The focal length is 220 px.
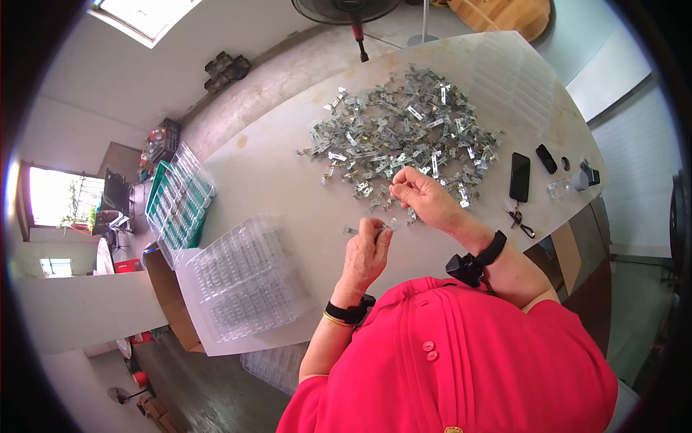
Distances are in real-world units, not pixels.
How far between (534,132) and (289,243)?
99.0cm

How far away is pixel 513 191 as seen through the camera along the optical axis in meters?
0.58

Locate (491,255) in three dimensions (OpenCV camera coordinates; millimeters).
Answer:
(222, 48, 296)

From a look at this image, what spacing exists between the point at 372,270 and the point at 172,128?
2960 mm

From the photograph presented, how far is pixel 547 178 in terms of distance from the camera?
552mm

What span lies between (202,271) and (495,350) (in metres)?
0.90

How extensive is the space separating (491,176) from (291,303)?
2.405ft

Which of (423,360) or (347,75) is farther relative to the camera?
(347,75)

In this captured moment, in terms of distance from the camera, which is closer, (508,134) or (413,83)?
(508,134)

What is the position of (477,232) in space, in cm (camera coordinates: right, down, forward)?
(19.1, 1.2, 29.3)

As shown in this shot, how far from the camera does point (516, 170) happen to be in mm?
578

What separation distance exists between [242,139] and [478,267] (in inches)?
37.40

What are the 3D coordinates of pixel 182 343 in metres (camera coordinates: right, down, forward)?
(-1.416, 1.005, 1.281)

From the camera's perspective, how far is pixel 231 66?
65.22 inches

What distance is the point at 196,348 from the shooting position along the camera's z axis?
1272mm

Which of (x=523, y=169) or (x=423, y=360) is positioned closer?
(x=423, y=360)

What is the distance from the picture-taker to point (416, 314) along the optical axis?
26.0 cm

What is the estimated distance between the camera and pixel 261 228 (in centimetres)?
63.6

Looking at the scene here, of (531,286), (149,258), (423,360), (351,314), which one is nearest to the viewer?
(423,360)

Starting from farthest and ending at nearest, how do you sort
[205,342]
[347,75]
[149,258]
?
1. [149,258]
2. [205,342]
3. [347,75]

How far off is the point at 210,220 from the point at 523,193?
1253mm

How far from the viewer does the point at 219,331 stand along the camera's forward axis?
0.67 metres

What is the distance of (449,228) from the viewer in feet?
1.01
